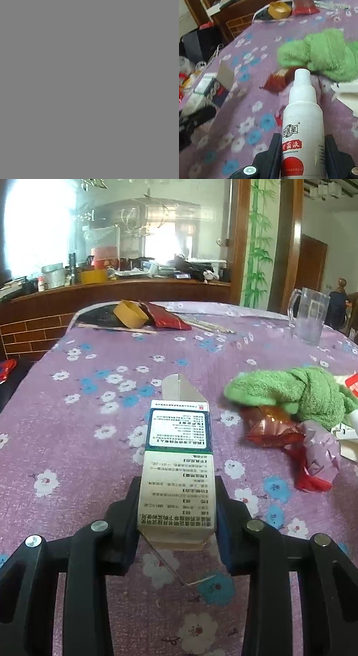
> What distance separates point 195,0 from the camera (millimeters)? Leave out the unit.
1355
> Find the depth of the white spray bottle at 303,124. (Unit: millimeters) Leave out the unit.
106
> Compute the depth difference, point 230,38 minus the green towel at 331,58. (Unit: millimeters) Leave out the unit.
1197
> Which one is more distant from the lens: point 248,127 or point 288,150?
point 248,127
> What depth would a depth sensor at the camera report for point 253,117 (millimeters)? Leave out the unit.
236
